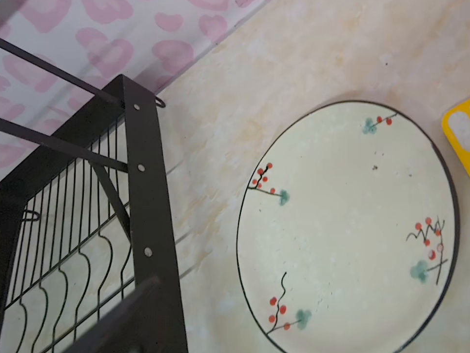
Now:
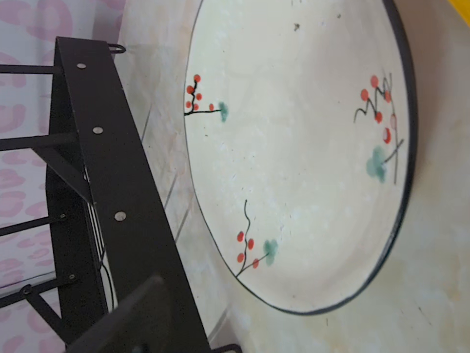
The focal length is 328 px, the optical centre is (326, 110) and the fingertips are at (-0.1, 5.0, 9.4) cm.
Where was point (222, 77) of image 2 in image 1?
[292, 173]
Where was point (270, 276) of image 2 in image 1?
[301, 337]
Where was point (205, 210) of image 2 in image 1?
[243, 271]
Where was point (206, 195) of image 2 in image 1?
[246, 259]
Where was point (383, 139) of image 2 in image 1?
[428, 257]
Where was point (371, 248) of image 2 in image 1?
[407, 326]
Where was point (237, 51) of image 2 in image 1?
[314, 161]
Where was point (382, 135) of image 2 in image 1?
[428, 254]
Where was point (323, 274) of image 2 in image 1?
[356, 341]
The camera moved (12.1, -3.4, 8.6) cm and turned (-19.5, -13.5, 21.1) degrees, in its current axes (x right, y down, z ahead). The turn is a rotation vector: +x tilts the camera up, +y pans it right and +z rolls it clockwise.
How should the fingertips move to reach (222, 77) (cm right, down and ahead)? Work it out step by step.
Match in image 1: (292, 173)
Lens distortion: small
Without the rotation = (292, 173) rotated by (19.5, 13.5, -21.1) degrees = (373, 56)
Shift in x = 373 - 222 = 151 px
Pixels from centre = 373 - 326 = 47 px
Depth = (focal length * move right - pixels from centre * move ahead) / shift = (328 * 12.1 - 47 * 8.6) / 151 = (3968.8 - 404.2) / 151 = 3564.6 / 151 = 23.6 cm
Right of the camera ~ -7.5 cm
Down from the camera ~ -2.2 cm
Offset = (right, down, depth) - fingertips = (-7.5, -2.2, 23.6) - (-0.1, 5.0, 9.4) = (-7.4, -7.2, 14.2) cm
Between the fingers? no
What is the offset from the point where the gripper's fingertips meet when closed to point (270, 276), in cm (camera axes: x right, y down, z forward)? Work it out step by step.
Match in image 1: (301, 337)
Lens distortion: small
Without the rotation = (301, 337) rotated by (19.5, 13.5, -21.1) degrees = (431, 187)
Shift in x = 431 - 270 = 161 px
Pixels from centre = 431 - 326 = 105 px
Depth = (focal length * move right - pixels from centre * move ahead) / shift = (328 * 12.1 - 105 * 8.6) / 161 = (3968.8 - 903) / 161 = 3065.8 / 161 = 19.0 cm
Right of the camera ~ -3.3 cm
Down from the camera ~ 9.0 cm
Offset = (right, down, depth) - fingertips = (-3.3, 9.0, 19.0) - (-0.1, 5.0, 9.4) = (-3.2, 4.0, 9.6) cm
Between the fingers? no
